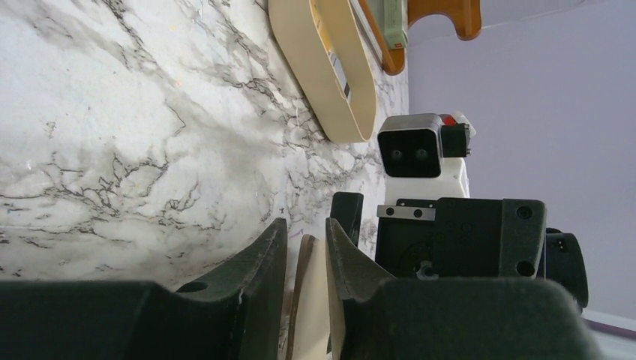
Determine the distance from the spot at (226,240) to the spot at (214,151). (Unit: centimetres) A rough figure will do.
roughly 6 centimetres
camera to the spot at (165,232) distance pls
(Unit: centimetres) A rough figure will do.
roughly 18 centimetres
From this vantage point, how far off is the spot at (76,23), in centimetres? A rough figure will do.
roughly 14 centimetres
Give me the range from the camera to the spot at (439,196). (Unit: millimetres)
roughly 233 millimetres
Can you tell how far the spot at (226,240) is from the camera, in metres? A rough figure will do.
roughly 0.22 metres
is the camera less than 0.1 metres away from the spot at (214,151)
no
